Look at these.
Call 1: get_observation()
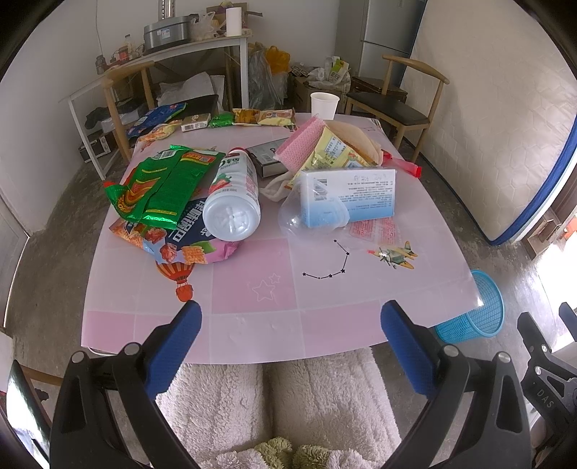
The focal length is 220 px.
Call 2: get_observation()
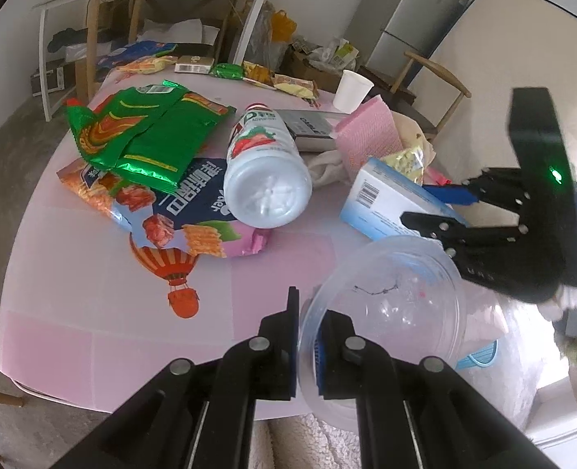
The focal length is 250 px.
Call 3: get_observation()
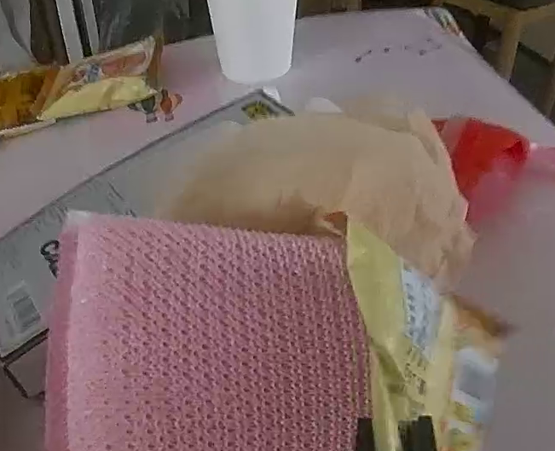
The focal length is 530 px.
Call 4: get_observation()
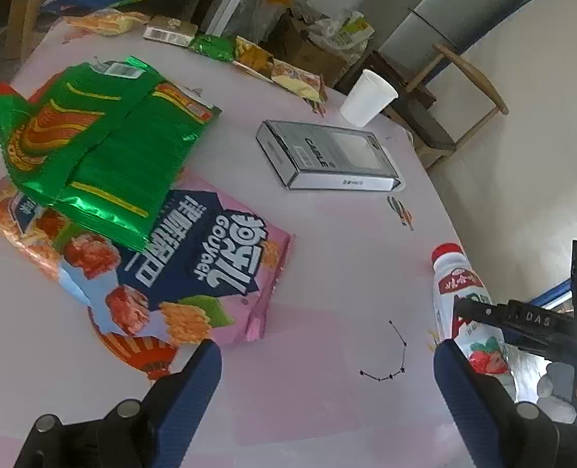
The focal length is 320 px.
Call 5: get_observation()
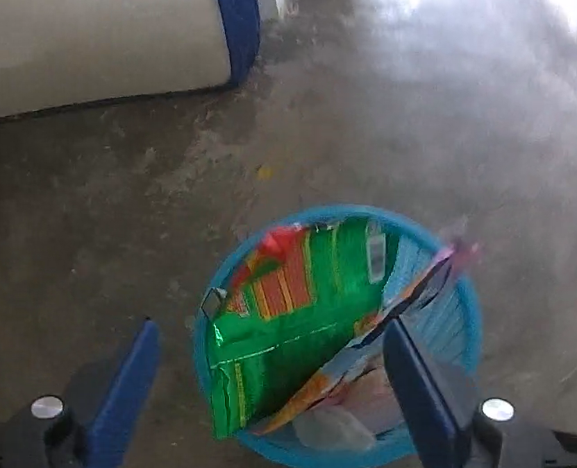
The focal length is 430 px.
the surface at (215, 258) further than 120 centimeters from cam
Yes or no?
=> no
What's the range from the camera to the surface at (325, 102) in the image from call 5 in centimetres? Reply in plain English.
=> Roughly 78.9 centimeters.
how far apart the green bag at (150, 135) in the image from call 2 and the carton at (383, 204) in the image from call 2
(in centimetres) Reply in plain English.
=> About 22.4 centimeters.
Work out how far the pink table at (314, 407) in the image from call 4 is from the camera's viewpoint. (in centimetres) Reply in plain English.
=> Around 18.3 centimeters.
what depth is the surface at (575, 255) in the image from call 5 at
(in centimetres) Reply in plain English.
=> 52.5 centimeters.
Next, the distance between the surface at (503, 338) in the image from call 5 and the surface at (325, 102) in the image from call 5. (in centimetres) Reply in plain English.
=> Around 53.1 centimeters, point to point.
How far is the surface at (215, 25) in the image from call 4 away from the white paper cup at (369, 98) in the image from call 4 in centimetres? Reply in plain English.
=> I'd say 75.6 centimeters.
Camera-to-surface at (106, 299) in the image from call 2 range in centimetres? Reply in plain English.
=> Somewhere near 13.5 centimeters.
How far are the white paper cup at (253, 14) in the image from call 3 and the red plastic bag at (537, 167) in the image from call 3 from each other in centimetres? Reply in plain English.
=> About 20.1 centimeters apart.
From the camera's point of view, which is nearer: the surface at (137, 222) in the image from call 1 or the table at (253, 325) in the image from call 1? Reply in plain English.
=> Looks like the table at (253, 325) in the image from call 1.
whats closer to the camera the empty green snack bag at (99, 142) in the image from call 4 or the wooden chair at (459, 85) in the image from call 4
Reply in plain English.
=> The empty green snack bag, by the look of it.
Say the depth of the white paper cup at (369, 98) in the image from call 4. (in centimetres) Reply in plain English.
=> Roughly 45.2 centimeters.
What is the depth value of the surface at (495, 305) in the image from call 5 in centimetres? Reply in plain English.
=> It's about 51.0 centimeters away.
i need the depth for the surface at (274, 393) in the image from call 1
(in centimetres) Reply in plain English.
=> It's 23.8 centimeters away.
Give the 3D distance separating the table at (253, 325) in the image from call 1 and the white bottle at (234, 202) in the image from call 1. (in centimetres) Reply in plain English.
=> 12.6 centimeters or so.
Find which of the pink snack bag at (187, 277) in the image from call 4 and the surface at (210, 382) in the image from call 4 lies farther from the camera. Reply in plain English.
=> The pink snack bag at (187, 277) in the image from call 4, I'd say.
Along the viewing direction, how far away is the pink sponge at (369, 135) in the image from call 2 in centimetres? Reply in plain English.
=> About 23.2 centimeters.
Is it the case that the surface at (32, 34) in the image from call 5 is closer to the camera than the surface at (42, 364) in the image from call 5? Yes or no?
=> no
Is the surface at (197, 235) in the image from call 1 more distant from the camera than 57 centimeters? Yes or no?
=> no
